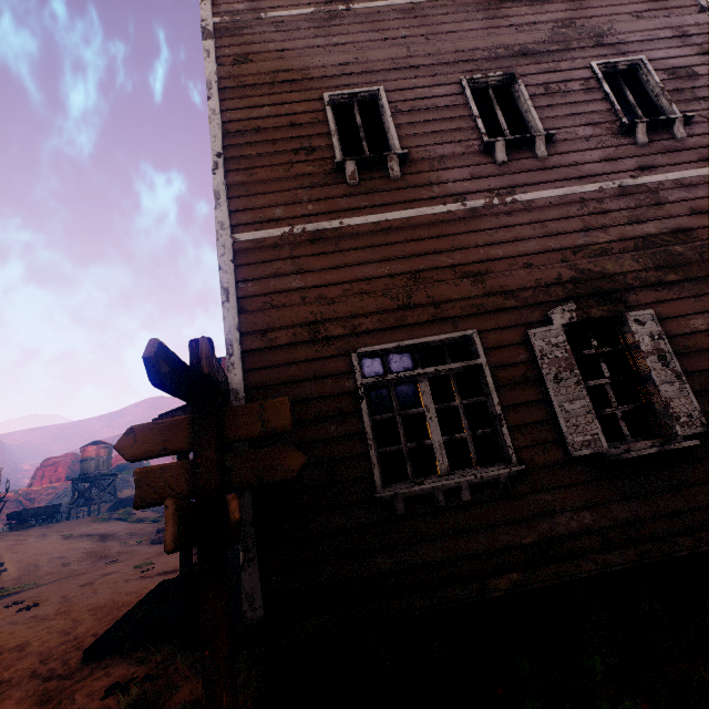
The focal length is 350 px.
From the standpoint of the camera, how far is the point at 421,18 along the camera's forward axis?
5582mm

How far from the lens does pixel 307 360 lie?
3838mm

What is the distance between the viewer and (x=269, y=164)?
4629mm

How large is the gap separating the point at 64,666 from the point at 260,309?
22.5 feet

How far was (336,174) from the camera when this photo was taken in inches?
182

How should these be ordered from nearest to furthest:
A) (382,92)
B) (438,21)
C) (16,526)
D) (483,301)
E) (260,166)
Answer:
1. (483,301)
2. (260,166)
3. (382,92)
4. (438,21)
5. (16,526)

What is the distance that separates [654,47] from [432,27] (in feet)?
11.1

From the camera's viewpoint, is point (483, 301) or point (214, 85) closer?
point (483, 301)

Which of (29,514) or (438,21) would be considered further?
(29,514)

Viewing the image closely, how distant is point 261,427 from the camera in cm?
264

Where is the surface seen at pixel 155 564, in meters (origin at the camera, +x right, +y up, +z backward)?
(-7.66, -8.08, -13.65)

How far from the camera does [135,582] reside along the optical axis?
11117 mm

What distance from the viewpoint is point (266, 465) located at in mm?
2650

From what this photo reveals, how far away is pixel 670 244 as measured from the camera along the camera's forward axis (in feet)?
14.3

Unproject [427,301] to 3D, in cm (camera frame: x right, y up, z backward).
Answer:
(83, 60, -405)

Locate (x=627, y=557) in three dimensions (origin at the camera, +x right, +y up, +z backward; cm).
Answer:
(246, -183, -320)

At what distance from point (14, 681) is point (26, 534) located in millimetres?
28419

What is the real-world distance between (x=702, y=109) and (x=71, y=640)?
45.9 feet

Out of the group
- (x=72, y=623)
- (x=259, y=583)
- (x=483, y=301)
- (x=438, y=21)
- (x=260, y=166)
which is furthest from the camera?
(x=72, y=623)

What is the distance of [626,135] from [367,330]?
463cm

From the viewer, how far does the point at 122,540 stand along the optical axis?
77.0ft

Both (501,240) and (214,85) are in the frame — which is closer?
(501,240)

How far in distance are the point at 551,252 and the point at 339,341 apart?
9.21ft
